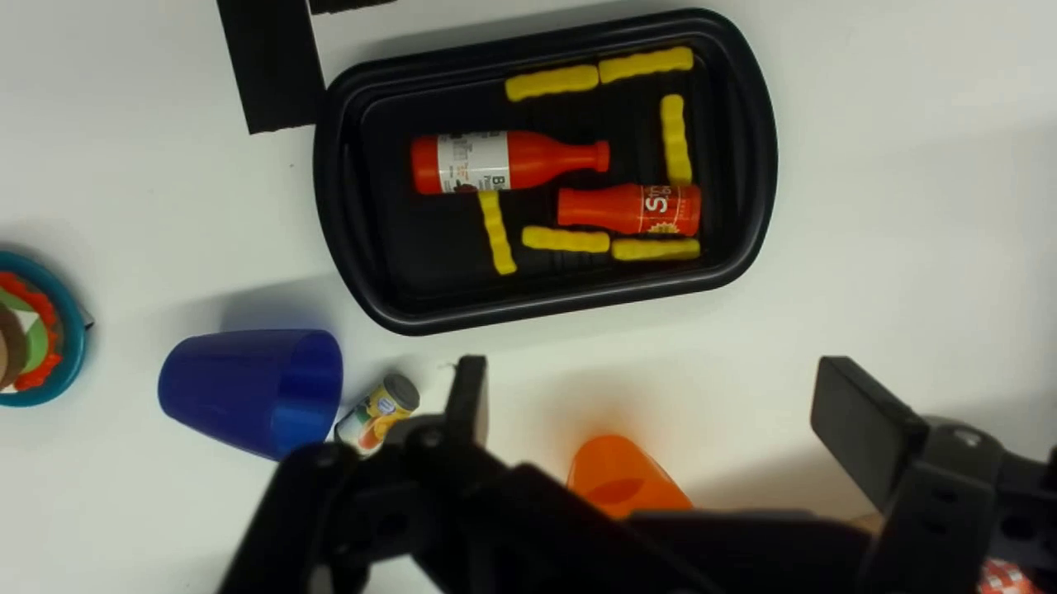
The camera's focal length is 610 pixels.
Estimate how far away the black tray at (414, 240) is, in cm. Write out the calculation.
Actual span: about 25.9 cm
Opposite edges: (318, 212), (776, 136)
Span in the image = sqrt((776 - 318)^2 + (212 - 136)^2) = 464 px
Distance from the camera = focal length * actual span / span in the image = 610 * 25.9 / 464 = 34.0 cm
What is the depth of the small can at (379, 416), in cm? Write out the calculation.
Actual span: about 2.4 cm
Opposite edges: (362, 399), (390, 427)
Span in the image = sqrt((390 - 362)^2 + (427 - 399)^2) = 40 px
Distance from the camera = focal length * actual span / span in the image = 610 * 2.4 / 40 = 36.6 cm
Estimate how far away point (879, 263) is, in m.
0.379
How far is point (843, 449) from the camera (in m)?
0.145
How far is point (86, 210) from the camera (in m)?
0.365
